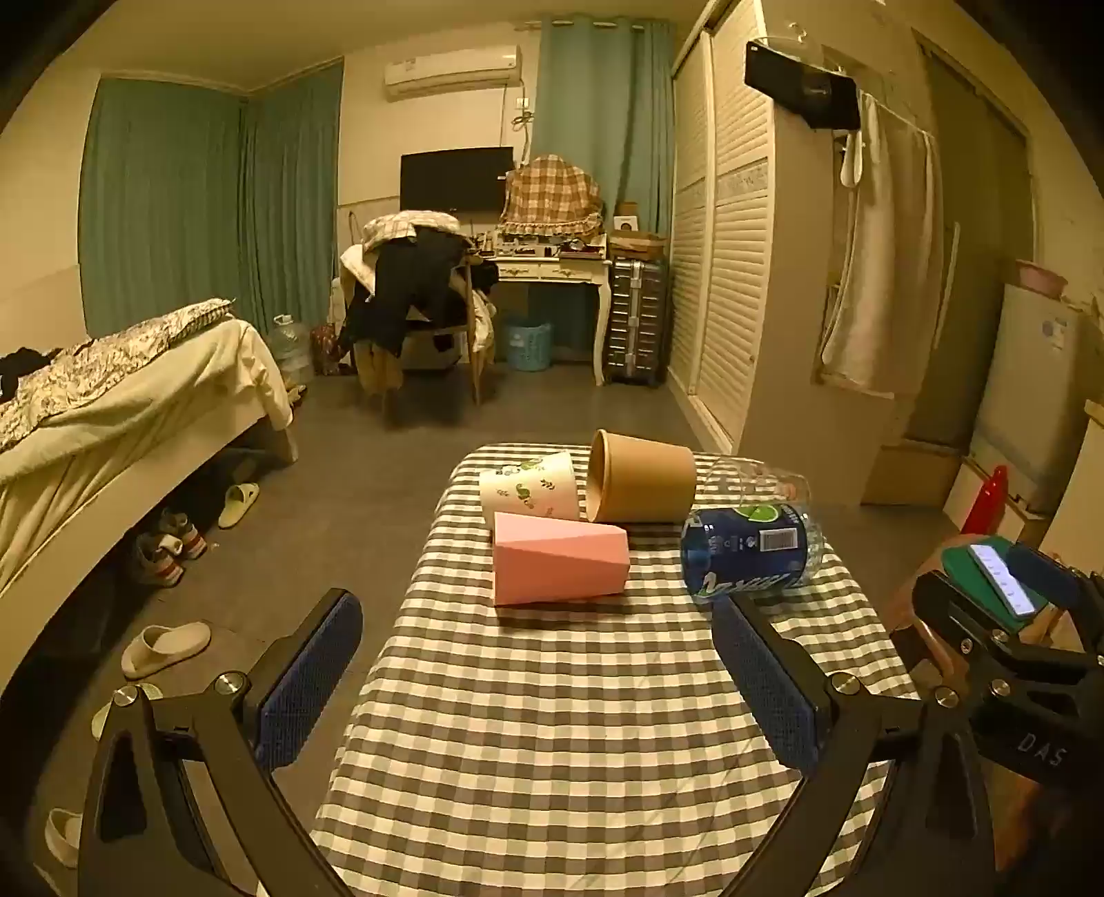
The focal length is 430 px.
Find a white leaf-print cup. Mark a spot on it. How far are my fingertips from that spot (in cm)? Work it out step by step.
Where the fingertips would meet: at (536, 583), depth ≈ 13.1 cm
White leaf-print cup: at (529, 483), depth ≈ 35.8 cm
Ahead = object depth - fingertip depth = 35.8 - 13.1 = 22.7 cm
Right of the fingertips ≈ -0.6 cm
Down from the fingertips ≈ -2.6 cm
Total distance = √(ahead² + right² + down²) = √(22.7² + (-0.6)² + (-2.6)²) = 22.9 cm
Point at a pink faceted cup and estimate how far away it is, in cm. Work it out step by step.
Location: (560, 566)
Opposite edges: (561, 519), (561, 602)
Apparent span = 602 - 519 = 83 px
Physical span ≈ 6.0 cm
Depth = focal length · physical span / apparent span = 430 · 6.0 / 83 = 31.1 cm
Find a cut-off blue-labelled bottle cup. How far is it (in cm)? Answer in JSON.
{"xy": [753, 553], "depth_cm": 28.2}
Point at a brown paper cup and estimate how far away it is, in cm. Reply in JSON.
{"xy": [644, 475], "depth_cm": 35.9}
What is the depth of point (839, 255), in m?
0.90
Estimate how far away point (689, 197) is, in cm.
179.9
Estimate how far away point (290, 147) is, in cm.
211.5
